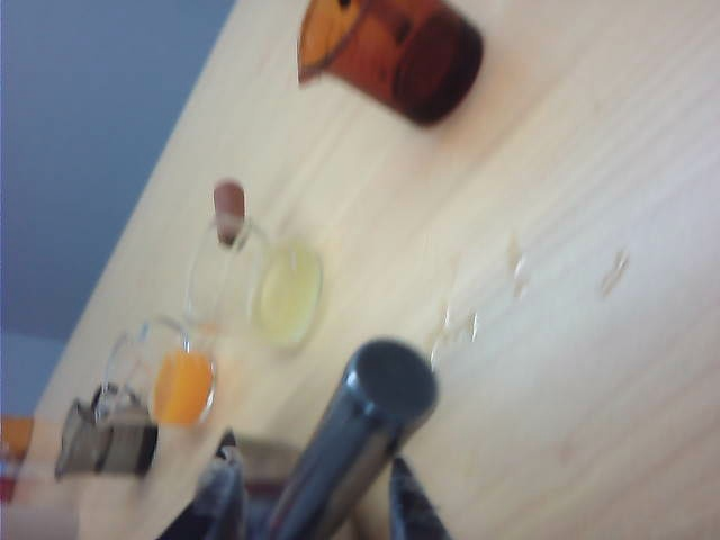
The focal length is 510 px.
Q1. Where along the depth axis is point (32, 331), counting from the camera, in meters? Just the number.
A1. 2.219

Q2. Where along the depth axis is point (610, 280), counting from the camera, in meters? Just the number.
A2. 0.150

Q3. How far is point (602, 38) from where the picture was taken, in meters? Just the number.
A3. 0.174

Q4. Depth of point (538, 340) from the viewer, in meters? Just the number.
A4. 0.164

